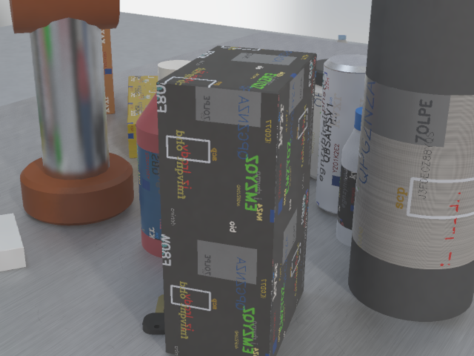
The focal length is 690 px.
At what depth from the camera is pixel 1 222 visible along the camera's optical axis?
547mm

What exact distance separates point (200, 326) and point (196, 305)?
1.4cm

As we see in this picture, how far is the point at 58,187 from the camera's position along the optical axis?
56.8 cm

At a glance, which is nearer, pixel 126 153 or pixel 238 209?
pixel 238 209

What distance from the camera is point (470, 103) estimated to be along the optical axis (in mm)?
400

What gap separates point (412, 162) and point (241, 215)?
0.12 meters

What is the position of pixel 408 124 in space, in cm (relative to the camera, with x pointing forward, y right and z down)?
(41.1, 10.3, -3.2)

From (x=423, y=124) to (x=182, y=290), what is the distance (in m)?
0.17

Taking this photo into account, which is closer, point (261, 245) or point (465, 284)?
point (261, 245)

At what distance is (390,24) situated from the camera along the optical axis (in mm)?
401

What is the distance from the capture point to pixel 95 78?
565mm

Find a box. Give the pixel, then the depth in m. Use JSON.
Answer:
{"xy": [234, 198], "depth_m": 0.368}

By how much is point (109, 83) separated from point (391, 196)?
1.682ft

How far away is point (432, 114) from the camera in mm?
402

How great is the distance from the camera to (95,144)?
58.2cm

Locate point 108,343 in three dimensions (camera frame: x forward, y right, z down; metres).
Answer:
(0.430, -0.081, 0.104)

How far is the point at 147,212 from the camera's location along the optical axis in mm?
525
